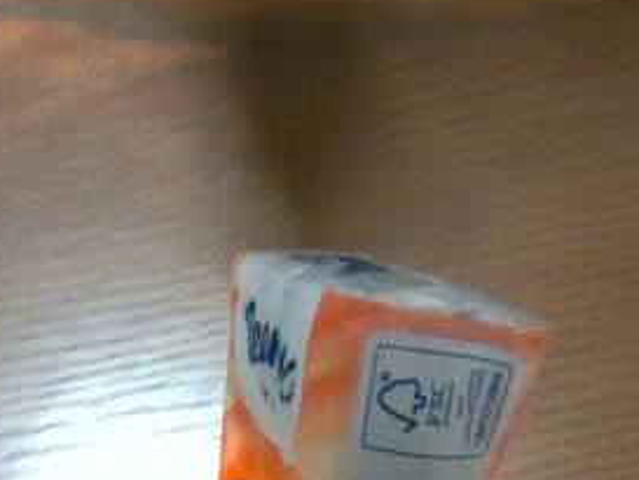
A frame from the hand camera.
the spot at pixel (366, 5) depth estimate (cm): 18
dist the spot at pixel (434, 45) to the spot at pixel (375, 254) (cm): 5
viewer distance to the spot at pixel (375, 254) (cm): 19
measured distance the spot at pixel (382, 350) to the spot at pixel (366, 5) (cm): 13
